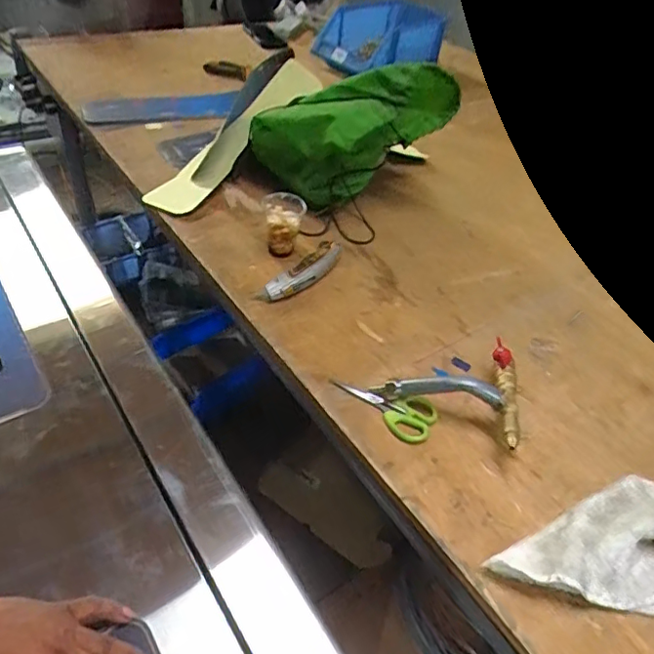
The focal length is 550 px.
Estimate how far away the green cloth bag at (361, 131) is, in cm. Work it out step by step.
Opposite edges: (259, 163), (458, 82)
Physical size parallel to the image plane: about 34.9 cm
Apparent size = sqrt((458 - 259)^2 + (163 - 82)^2) = 215 px
Distance from the camera = focal length * physical size / apparent size = 550 * 34.9 / 215 = 89.3 cm
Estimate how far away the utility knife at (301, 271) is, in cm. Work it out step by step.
Opposite edges: (265, 301), (340, 246)
Physical size parallel to the image plane: about 13.4 cm
Apparent size = sqrt((340 - 265)^2 + (301 - 246)^2) = 93 px
Distance from the camera = focal length * physical size / apparent size = 550 * 13.4 / 93 = 79.2 cm
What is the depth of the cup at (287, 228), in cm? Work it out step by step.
Opposite edges: (285, 192), (285, 257)
Physical size parallel to the image plane: about 9.7 cm
Apparent size = 257 - 192 = 65 px
Distance from the camera = focal length * physical size / apparent size = 550 * 9.7 / 65 = 82.1 cm
